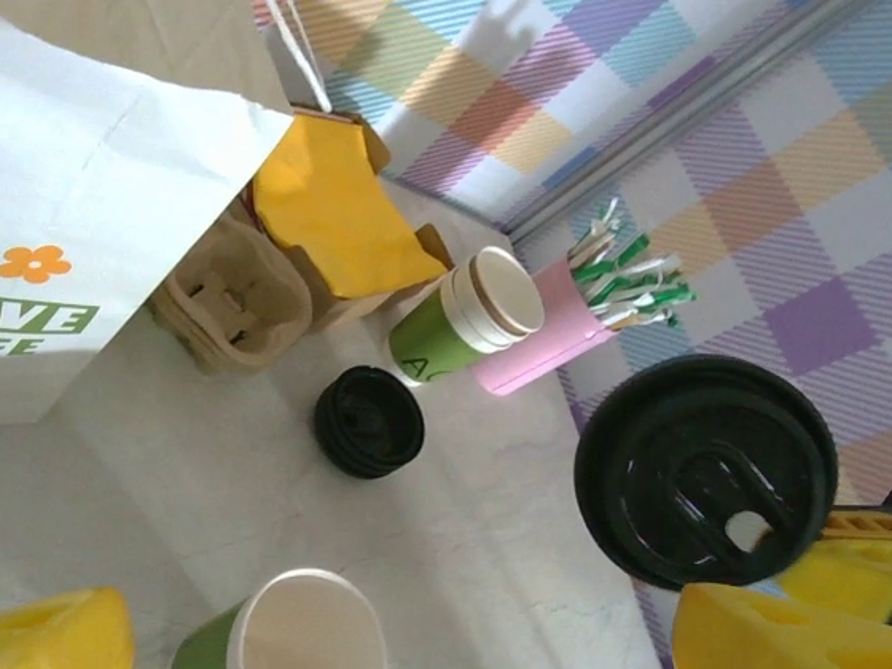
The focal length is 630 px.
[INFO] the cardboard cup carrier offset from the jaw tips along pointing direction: 0.395 m
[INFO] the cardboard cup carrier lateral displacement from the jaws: left: 0.133 m
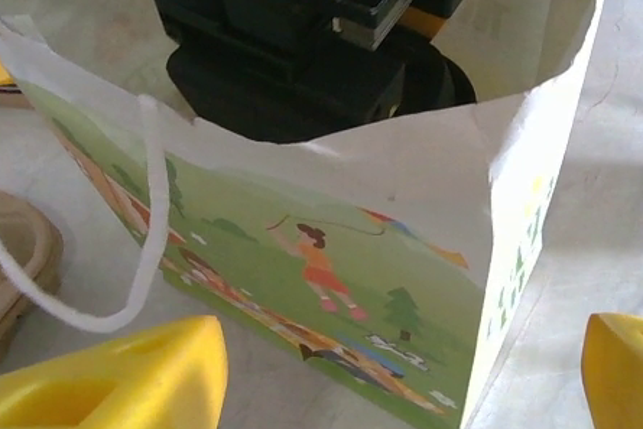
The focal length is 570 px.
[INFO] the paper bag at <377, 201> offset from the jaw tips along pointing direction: 0.045 m
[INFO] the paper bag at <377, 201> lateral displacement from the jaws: left: 0.005 m
